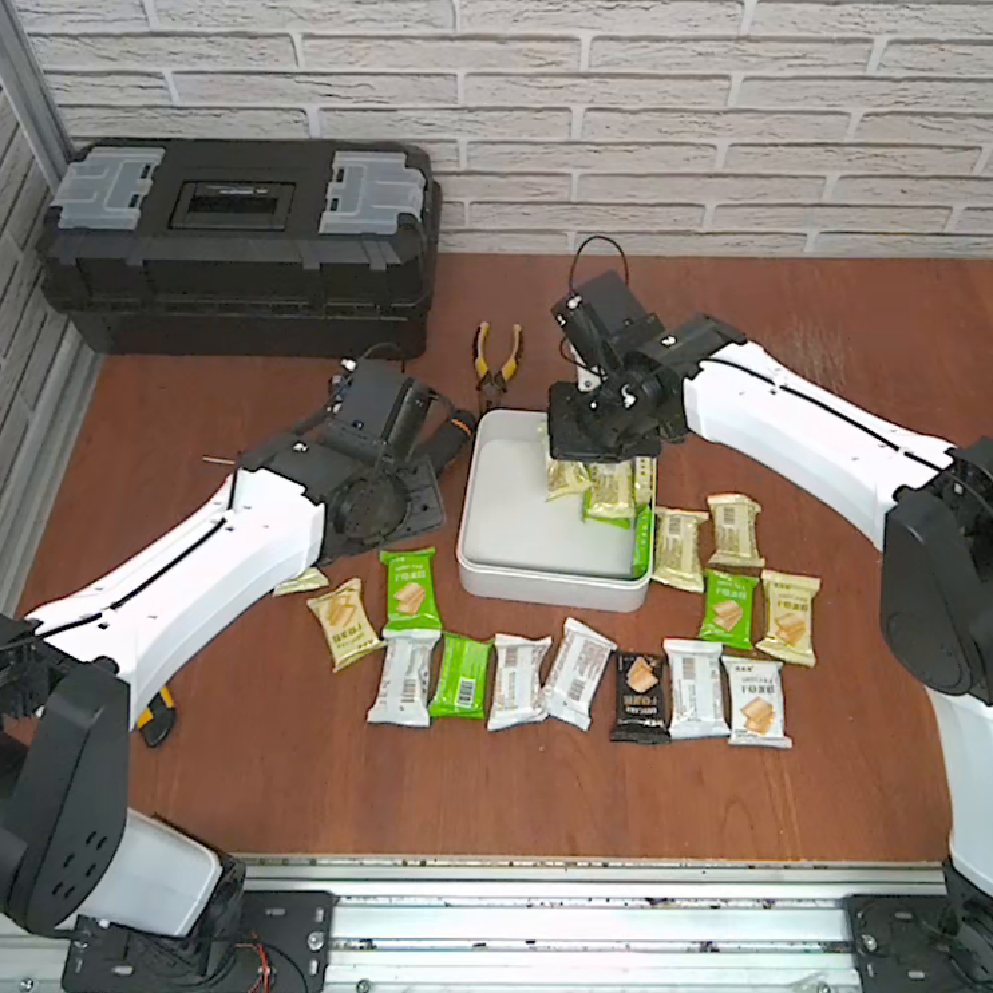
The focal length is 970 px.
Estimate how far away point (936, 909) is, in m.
0.770
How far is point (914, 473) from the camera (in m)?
0.564
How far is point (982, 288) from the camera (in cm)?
121.8
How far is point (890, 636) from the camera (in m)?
0.576
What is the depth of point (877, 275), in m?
1.231
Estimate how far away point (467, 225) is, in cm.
123.5
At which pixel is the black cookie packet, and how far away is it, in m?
(641, 683), 0.874 m
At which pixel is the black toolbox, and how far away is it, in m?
(284, 249), 1.007 m
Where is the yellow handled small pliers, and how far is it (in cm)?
(490, 392), 109.2 cm
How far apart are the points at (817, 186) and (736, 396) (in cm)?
63.6
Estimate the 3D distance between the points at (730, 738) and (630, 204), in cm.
63.7
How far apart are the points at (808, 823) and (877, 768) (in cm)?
8.2
